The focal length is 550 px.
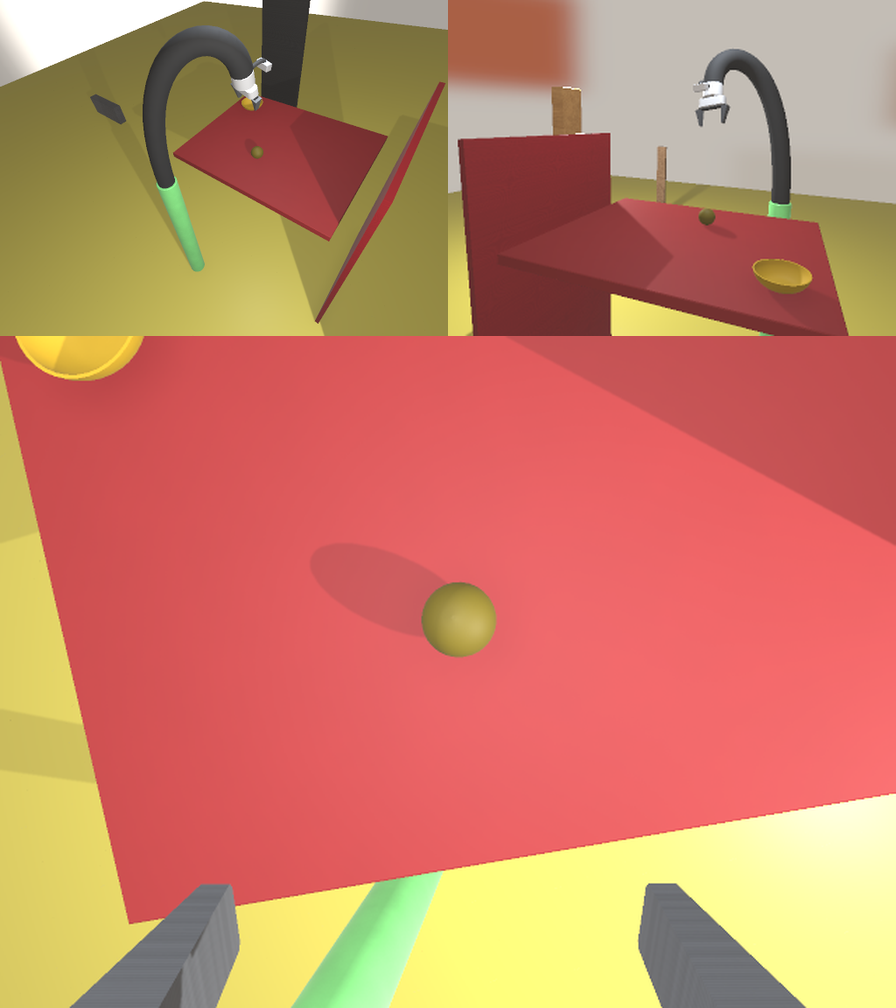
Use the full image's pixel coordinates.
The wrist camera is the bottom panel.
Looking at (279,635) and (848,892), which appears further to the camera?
(848,892)

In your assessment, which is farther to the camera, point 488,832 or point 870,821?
point 870,821

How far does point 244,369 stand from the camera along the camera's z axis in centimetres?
46.8

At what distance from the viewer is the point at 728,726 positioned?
0.42m

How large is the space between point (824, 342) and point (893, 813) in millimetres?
1114

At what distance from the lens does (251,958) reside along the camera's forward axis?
4.476 ft

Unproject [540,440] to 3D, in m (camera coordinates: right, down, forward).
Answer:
(0.072, -0.182, 0.434)

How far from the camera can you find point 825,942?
3.829ft

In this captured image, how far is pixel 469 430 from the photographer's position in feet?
1.45

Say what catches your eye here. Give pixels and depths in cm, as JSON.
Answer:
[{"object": "ball", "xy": [458, 619], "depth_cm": 39.1}]

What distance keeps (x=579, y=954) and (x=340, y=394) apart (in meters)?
1.23

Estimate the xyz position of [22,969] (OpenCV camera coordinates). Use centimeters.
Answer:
(-112.5, 78.8, 146.3)

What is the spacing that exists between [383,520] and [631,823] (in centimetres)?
31.3

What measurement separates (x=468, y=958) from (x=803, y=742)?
1.09m

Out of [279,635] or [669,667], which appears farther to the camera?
[279,635]

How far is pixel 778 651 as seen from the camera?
41.3 centimetres

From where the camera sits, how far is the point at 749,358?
1.342 feet

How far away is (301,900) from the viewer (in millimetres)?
1339
